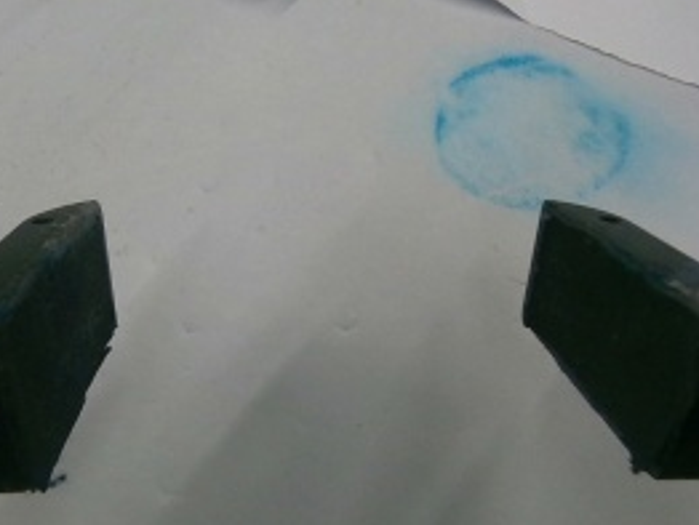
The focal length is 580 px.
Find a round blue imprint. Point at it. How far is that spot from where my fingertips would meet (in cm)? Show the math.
Where the fingertips would meet: pixel (316, 249), depth ≈ 10.8 cm
Round blue imprint: pixel (532, 134), depth ≈ 14.4 cm
Ahead = object depth - fingertip depth = 14.4 - 10.8 = 3.6 cm
Right of the fingertips ≈ 5.5 cm
Down from the fingertips ≈ -3.0 cm
Total distance = √(ahead² + right² + down²) = √(3.6² + 5.5² + (-3.0)²) = 7.2 cm
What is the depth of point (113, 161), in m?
0.166
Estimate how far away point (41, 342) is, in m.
0.078
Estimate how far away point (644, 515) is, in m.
0.102
